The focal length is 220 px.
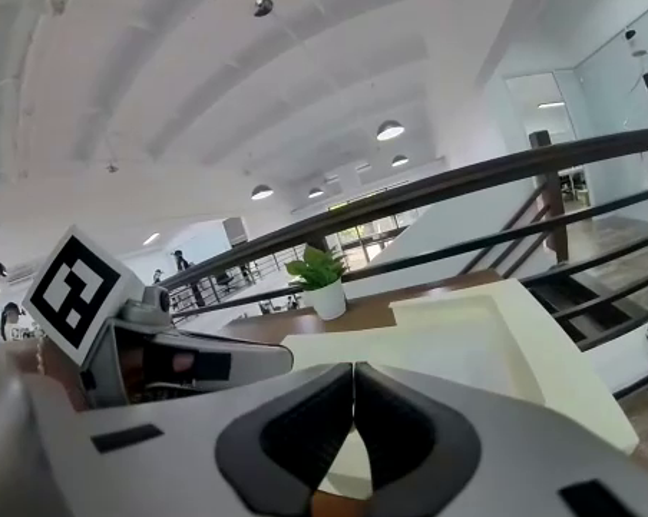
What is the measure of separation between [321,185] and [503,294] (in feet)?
21.556

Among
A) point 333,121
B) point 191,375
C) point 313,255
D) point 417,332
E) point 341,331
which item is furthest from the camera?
point 333,121

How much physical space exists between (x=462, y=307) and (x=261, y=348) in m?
0.333

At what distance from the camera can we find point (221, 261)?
0.916 metres

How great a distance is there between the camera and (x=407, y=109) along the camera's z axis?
4.078 metres

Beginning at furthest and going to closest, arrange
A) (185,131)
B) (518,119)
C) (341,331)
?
(185,131), (518,119), (341,331)

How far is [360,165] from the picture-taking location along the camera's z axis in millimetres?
5857

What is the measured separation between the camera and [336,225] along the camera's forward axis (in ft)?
2.236

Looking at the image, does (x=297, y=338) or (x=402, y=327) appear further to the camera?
(x=297, y=338)

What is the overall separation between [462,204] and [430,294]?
5.753 feet

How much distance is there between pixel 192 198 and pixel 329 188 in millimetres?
3755

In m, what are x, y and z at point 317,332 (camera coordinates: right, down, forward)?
(-0.018, 0.184, 0.520)

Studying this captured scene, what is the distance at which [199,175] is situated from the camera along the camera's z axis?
481.2cm

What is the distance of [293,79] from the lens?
119.40 inches

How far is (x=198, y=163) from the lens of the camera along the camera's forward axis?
184.31 inches

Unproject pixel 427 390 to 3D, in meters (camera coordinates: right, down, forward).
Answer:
(0.035, 0.047, 0.063)

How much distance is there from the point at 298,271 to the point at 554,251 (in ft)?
7.881

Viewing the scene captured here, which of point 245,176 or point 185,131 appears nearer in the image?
point 185,131

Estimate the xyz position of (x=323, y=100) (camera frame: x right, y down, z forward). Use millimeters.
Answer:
(-84, -3047, 3663)

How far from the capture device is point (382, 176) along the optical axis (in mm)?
5992

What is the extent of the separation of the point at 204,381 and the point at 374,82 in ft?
15.506

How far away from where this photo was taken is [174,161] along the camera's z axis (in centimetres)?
424.1

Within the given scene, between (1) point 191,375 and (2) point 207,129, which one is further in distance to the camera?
(2) point 207,129
